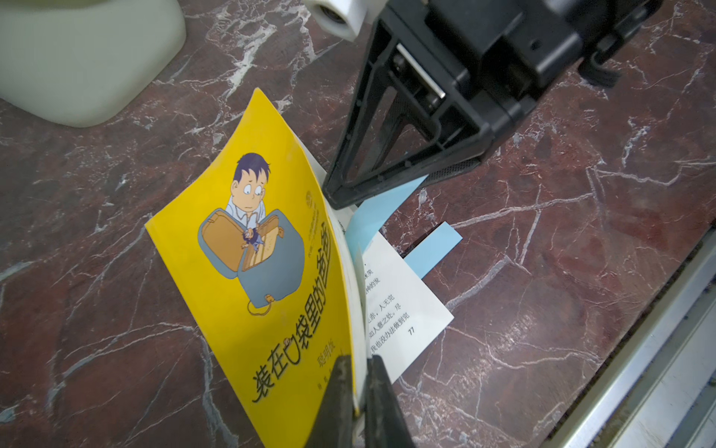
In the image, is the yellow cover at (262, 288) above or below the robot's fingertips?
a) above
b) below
a
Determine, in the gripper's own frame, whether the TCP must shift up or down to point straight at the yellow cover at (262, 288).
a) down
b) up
a
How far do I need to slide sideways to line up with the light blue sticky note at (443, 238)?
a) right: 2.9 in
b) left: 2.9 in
a
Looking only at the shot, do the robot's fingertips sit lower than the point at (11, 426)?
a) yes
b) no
b
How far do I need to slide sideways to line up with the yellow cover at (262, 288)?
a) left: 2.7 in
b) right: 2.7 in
a
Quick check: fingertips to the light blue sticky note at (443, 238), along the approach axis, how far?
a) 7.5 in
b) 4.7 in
b
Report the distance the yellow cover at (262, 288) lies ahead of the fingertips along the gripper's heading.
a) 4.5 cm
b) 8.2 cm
b
